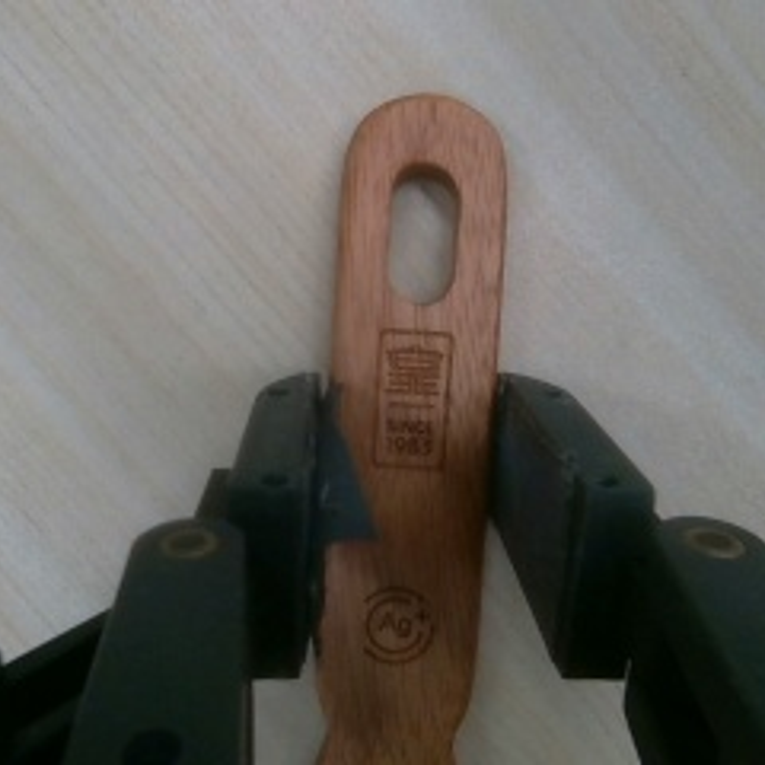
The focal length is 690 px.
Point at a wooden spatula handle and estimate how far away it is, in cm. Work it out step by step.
Location: (419, 320)
Endpoints: (343, 426), (489, 435)
Size in the image = sqrt((489 - 343)^2 + (435 - 426)^2) = 146 px
True size: about 1.9 cm
Depth = focal length * true size / size in the image = 690 * 1.9 / 146 = 9.0 cm
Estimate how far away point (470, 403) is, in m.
0.088
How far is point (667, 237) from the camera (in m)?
0.107
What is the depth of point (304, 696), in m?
0.110
